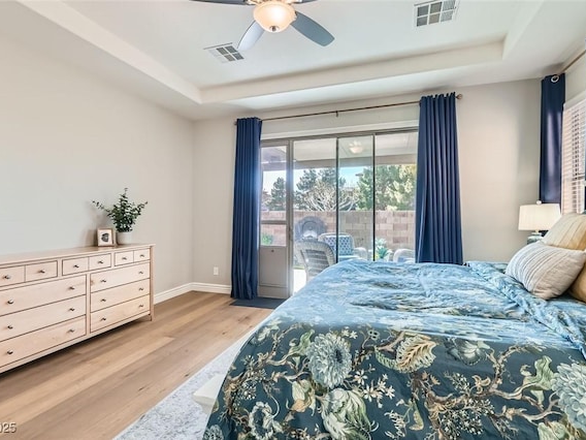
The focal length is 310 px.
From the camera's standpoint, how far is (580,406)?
964mm

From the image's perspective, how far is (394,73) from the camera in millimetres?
3440

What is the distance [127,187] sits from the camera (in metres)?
3.80

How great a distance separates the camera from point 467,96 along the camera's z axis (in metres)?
3.77

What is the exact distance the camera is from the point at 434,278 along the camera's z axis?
83.2 inches

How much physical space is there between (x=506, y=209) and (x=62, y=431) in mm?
4483

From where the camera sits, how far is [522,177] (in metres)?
3.62

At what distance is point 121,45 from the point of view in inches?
119

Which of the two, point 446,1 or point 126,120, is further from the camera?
point 126,120

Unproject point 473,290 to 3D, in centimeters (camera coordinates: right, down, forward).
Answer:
(103, 41, 178)

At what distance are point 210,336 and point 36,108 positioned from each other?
272 cm

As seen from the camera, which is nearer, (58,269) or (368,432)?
(368,432)

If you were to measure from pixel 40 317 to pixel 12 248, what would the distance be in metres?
0.73

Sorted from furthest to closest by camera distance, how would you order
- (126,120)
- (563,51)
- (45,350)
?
(126,120), (563,51), (45,350)

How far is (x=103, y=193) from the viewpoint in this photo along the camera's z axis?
11.5 ft

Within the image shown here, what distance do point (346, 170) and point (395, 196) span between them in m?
0.76

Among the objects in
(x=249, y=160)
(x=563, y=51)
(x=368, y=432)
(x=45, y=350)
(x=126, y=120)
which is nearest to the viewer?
(x=368, y=432)

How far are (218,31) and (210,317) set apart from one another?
10.0 feet

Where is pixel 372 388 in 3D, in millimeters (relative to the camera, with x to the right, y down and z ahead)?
(284, 600, 1096)

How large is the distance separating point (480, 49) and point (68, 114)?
4.27 m

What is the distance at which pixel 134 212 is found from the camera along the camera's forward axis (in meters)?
3.67

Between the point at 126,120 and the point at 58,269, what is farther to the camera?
the point at 126,120

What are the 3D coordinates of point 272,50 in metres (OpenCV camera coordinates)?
(-0.21, -1.77, 3.20)
